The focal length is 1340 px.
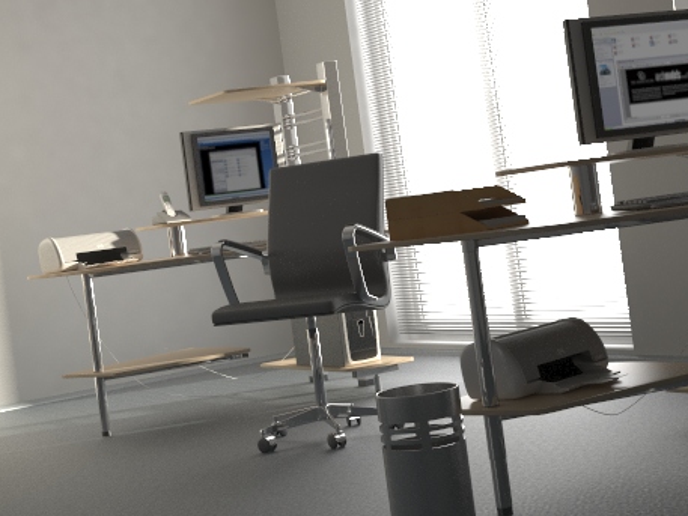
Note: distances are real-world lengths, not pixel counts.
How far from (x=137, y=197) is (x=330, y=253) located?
9.57 feet

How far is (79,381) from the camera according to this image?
7599 mm

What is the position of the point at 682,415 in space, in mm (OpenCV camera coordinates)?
(1143, 531, 4544)

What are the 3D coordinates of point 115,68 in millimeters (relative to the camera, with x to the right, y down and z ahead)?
(-1343, -1114, 7784)

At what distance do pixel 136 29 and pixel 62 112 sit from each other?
0.69 meters

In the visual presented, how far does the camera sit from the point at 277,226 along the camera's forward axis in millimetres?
5289

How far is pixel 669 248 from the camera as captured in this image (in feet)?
18.9

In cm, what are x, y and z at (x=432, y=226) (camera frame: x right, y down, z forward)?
(24, -8, 355)

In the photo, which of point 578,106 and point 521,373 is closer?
point 521,373

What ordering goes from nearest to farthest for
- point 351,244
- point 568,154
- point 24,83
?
point 351,244, point 568,154, point 24,83

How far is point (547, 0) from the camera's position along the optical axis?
21.3ft

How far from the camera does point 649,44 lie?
3.99 meters

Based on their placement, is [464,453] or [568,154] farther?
[568,154]

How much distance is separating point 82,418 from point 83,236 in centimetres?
104

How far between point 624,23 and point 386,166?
12.7ft

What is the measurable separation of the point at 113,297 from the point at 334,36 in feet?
6.54

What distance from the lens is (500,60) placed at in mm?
6847

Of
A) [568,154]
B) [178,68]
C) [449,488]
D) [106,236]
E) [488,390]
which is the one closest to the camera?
[449,488]

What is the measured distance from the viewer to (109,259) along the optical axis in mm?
6091

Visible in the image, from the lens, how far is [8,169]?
7.43 m

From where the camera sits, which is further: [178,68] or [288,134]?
[178,68]

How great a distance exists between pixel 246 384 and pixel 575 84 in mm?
3610

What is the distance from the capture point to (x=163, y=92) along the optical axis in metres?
7.94
